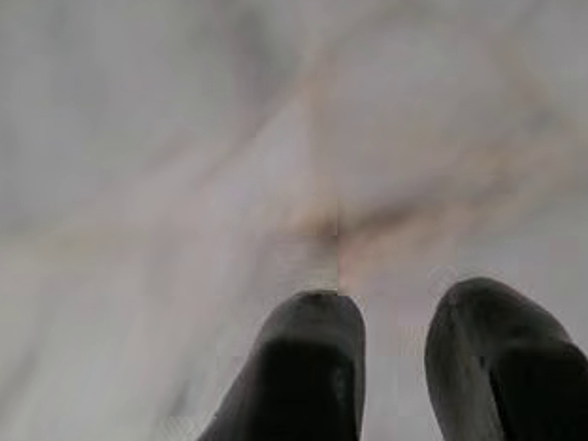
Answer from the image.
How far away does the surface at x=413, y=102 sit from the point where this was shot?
Approximately 0.770 metres
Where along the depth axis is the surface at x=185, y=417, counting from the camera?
Approximately 0.739 metres
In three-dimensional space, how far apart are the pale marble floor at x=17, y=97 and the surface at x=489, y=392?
Approximately 0.854 metres
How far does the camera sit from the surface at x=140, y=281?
Approximately 0.786 metres
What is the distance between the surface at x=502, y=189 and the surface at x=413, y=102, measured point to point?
Approximately 0.127 metres
